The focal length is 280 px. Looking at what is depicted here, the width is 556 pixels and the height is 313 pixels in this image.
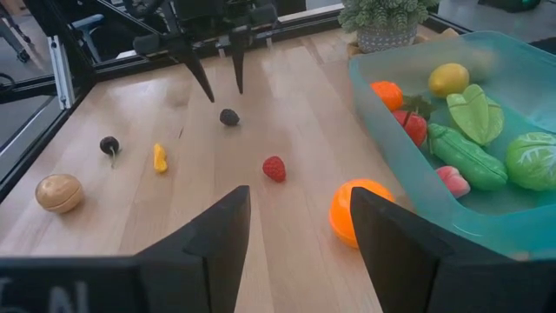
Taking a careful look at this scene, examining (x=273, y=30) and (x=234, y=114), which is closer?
(x=234, y=114)

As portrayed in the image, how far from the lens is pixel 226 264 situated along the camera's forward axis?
71 millimetres

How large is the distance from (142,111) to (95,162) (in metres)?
0.128

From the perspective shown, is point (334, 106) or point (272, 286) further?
point (334, 106)

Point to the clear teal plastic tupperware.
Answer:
[408, 165]

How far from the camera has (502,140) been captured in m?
0.296

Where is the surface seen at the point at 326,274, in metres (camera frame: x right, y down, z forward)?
(0.039, 0.096, 0.223)

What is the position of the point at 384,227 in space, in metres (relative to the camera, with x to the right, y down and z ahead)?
(0.031, 0.021, 0.080)

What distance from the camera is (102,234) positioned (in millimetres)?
290

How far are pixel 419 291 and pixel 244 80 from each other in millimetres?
488

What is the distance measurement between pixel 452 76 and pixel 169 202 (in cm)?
36.5

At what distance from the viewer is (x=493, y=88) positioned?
362 millimetres

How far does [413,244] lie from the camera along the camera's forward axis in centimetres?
6.6

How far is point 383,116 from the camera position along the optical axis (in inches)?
10.86

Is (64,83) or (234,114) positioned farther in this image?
(64,83)

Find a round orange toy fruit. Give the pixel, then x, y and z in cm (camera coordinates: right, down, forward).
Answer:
[342, 211], at (5.2, 4.7, 22.6)

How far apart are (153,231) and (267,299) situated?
0.140 metres

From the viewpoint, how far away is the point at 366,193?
0.097 m

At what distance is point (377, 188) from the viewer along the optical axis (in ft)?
0.734
